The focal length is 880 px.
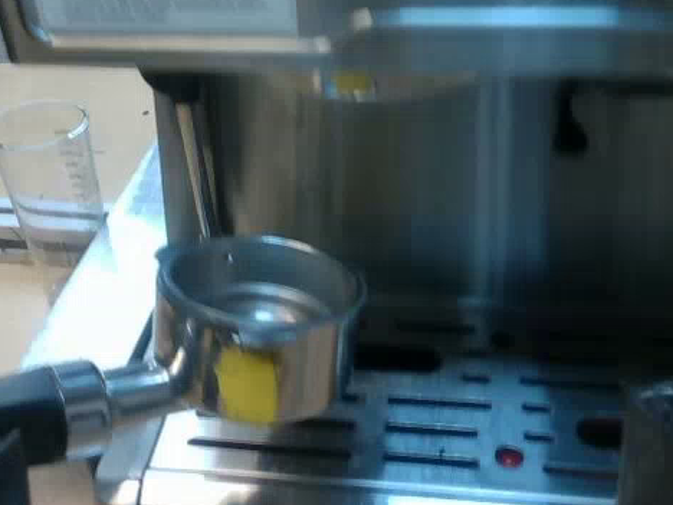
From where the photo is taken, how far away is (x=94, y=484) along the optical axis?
1.129ft

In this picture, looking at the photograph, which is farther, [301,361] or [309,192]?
[309,192]

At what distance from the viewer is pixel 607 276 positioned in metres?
0.403

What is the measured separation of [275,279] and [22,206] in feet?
0.746

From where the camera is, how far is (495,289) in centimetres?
41.4

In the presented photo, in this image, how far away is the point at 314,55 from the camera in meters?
0.236

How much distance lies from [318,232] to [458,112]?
0.085 m

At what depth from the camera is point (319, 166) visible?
385 mm

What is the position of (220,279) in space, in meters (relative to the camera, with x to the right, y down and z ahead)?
(-0.039, 0.009, 0.295)

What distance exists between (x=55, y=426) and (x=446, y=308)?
0.226 meters

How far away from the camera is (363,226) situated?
1.315 ft

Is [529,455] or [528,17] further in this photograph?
[529,455]

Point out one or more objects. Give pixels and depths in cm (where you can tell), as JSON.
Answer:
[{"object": "machine", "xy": [482, 2], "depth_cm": 22.4}, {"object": "measuring glass", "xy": [43, 183]}, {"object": "slotted drip tray", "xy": [453, 448], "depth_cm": 34.6}, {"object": "holder", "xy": [256, 331], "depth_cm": 23.6}]

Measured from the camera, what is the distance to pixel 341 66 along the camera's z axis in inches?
9.35

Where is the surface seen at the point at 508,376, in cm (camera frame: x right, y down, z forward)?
(7.3, 5.3, 37.8)

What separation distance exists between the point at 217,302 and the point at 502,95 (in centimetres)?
15.0

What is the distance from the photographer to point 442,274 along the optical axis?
41.2 centimetres

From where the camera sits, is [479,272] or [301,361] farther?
[479,272]
